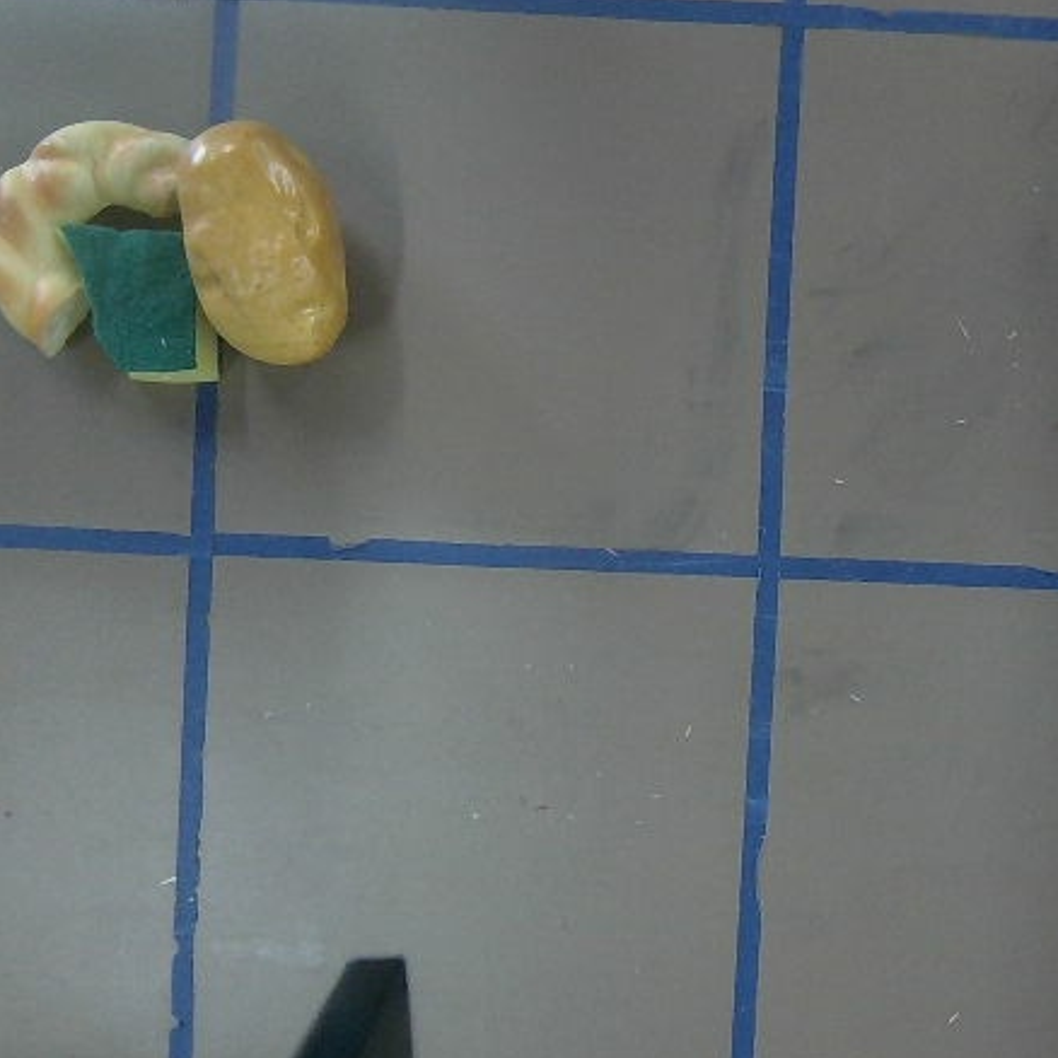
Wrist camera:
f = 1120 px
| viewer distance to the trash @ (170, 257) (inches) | 18 |
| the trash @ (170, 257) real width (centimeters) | 5 |
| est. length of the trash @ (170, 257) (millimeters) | 64 |
